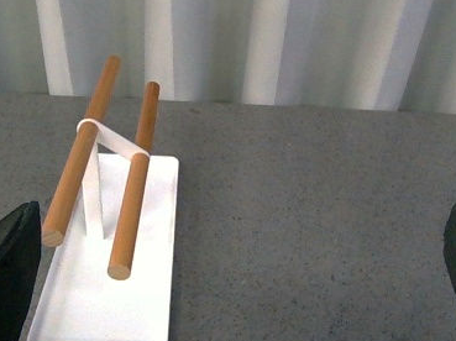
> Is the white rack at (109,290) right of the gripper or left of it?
Left, that's it.
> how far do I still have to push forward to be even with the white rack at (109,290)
About 212 millimetres along the axis.
